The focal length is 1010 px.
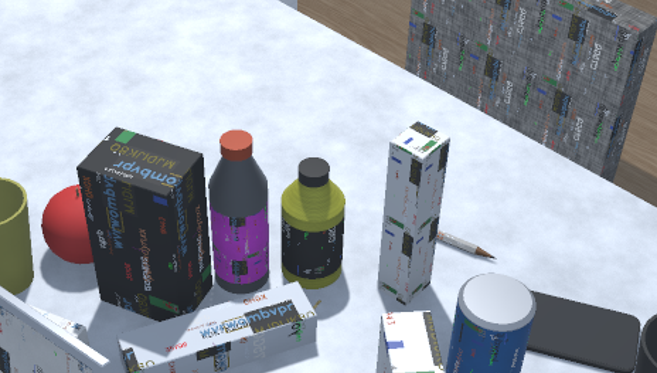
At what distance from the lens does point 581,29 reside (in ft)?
6.89

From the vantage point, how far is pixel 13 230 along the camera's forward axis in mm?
945

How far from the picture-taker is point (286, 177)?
1150 millimetres

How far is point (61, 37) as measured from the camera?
4.448 ft

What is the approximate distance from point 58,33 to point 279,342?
0.63m

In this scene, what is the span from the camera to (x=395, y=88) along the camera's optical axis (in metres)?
1.29

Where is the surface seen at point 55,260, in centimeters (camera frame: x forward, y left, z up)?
(104.2, 28.2, -7.6)

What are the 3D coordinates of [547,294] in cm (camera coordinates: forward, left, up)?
(102.5, -22.2, -10.9)

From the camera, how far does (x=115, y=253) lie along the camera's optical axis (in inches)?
37.08

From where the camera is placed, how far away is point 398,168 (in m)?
0.91

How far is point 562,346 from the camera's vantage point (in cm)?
96.2
